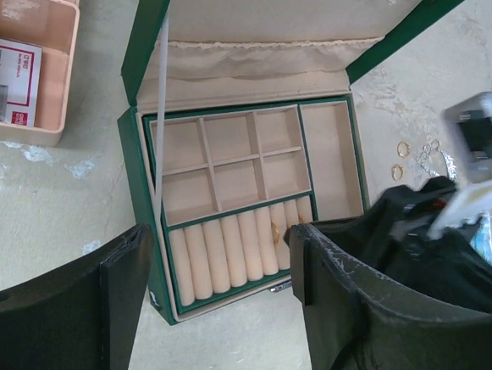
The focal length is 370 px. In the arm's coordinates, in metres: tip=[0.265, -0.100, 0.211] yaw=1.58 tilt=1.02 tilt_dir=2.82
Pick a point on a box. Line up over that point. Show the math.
Box: at (134, 183)
Where the gripper would land: (130, 218)
Error right in the picture ≈ -0.003 m
Error up in the picture ≈ 0.029 m
Picture right, in the arm's axes = (cos(yaw), sin(yaw)) = (cos(1.58), sin(1.58)) = (-0.009, 1.000)
Picture up, in the arm's axes = (-sin(yaw), cos(yaw)) = (-1.000, -0.009)
Move = error right × picture right + error up × picture up = -0.003 × (-0.009, 1.000) + 0.029 × (-1.000, -0.009) = (-0.029, -0.003) m
New position = tip + move = (0.265, -0.100) + (-0.029, -0.003) = (0.236, -0.103) m
Length of the move = √((-0.029)² + (-0.003)²) = 0.029 m
Already lined up (within 0.02 m)? 0.029 ≥ 0.02, so no
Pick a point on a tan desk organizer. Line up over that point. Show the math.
Tan desk organizer: at (55, 64)
Where the gripper would land: (130, 218)
Error right in the picture ≈ -0.068 m
Error up in the picture ≈ 0.123 m
Picture right, in the arm's axes = (cos(yaw), sin(yaw)) = (cos(1.58), sin(1.58)) = (-0.009, 1.000)
Picture up, in the arm's axes = (-sin(yaw), cos(yaw)) = (-1.000, -0.009)
Move = error right × picture right + error up × picture up = -0.068 × (-0.009, 1.000) + 0.123 × (-1.000, -0.009) = (-0.122, -0.069) m
New position = tip + move = (0.265, -0.100) + (-0.122, -0.069) = (0.143, -0.169) m
Length of the move = √((-0.122)² + (-0.069)²) = 0.140 m
Already lined up (within 0.02 m)? 0.140 ≥ 0.02, so no
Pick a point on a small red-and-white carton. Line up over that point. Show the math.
Small red-and-white carton: at (8, 80)
Where the gripper would land: (130, 218)
Error right in the picture ≈ -0.097 m
Error up in the picture ≈ 0.103 m
Picture right, in the arm's axes = (cos(yaw), sin(yaw)) = (cos(1.58), sin(1.58)) = (-0.009, 1.000)
Picture up, in the arm's axes = (-sin(yaw), cos(yaw)) = (-1.000, -0.009)
Move = error right × picture right + error up × picture up = -0.097 × (-0.009, 1.000) + 0.103 × (-1.000, -0.009) = (-0.102, -0.098) m
New position = tip + move = (0.265, -0.100) + (-0.102, -0.098) = (0.163, -0.198) m
Length of the move = √((-0.102)² + (-0.098)²) = 0.141 m
Already lined up (within 0.02 m)? 0.141 ≥ 0.02, so no
